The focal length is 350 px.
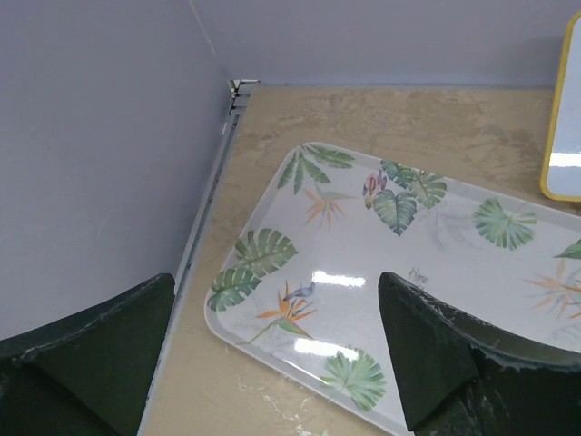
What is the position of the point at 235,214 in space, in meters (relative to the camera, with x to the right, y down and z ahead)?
(-0.088, -0.009, 0.524)

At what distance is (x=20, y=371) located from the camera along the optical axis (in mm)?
64

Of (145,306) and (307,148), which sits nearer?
(145,306)

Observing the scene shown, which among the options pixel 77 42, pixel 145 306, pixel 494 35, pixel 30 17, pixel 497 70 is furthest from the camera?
pixel 497 70

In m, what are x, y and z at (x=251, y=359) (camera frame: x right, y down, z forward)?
(-0.053, 0.168, 0.430)

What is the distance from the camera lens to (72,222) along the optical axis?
36.9 centimetres

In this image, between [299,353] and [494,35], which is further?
[494,35]

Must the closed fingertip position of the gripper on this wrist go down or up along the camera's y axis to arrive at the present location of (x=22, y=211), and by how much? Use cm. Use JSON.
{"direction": "up", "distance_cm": 3.4}

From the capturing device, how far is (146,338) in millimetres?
119

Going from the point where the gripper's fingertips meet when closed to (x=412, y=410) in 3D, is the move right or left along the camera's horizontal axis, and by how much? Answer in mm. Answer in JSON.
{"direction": "right", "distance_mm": 45}

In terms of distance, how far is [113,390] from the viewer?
98 millimetres

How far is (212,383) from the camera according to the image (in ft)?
1.401

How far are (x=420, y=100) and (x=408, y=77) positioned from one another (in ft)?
0.172

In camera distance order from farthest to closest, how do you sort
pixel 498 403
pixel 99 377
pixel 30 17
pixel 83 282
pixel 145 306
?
1. pixel 83 282
2. pixel 30 17
3. pixel 145 306
4. pixel 99 377
5. pixel 498 403

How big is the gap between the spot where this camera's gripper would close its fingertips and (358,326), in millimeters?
297

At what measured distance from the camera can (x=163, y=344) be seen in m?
0.461

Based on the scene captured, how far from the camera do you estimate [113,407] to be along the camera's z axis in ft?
0.320

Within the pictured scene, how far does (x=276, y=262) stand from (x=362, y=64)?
34.8cm

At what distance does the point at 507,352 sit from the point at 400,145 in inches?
19.11

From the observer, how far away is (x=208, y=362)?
0.439 meters

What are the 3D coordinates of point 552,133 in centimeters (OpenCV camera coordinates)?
(30.0, -10.2, 40.7)

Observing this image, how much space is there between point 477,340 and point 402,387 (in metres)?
0.051

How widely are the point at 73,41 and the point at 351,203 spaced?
365 millimetres

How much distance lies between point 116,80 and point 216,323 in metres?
0.316

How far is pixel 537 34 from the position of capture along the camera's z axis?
0.468 meters

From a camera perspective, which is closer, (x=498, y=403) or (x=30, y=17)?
(x=498, y=403)

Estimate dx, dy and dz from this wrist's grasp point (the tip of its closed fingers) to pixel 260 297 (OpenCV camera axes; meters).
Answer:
(-0.036, 0.073, 0.308)
